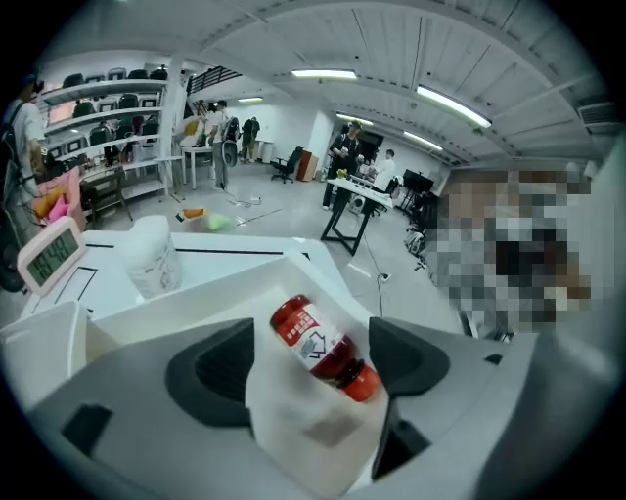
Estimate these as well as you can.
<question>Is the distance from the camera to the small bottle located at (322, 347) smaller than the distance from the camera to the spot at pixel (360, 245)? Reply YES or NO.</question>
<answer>YES.</answer>
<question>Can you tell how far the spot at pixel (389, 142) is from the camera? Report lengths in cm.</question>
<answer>462.0 cm.</answer>
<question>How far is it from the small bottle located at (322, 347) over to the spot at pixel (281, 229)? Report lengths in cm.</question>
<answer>184.1 cm.</answer>
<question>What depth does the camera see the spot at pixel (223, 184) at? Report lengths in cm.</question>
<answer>245.7 cm.</answer>
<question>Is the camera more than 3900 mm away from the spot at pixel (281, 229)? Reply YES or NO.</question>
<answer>NO.</answer>
